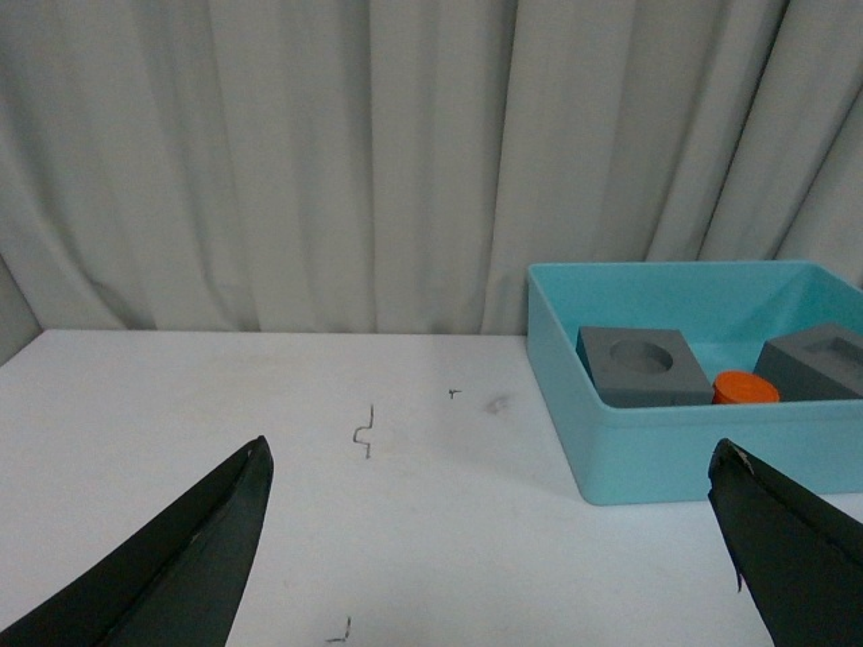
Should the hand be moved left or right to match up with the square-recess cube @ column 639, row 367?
right

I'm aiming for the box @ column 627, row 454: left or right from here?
right

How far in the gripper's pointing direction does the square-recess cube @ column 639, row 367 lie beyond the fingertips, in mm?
approximately 285 mm

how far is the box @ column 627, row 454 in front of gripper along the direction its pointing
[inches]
approximately 8.0 in

